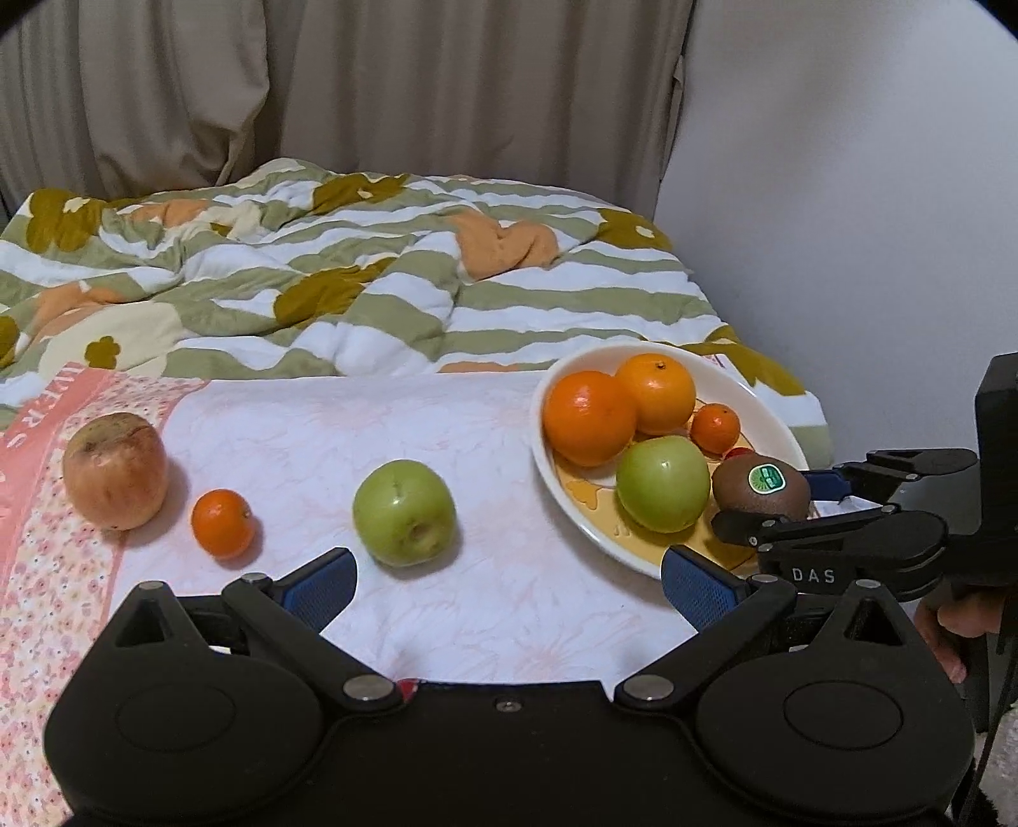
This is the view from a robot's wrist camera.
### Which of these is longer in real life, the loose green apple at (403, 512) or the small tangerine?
loose green apple

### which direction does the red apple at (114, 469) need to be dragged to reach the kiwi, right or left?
right

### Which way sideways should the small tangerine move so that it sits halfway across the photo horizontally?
right

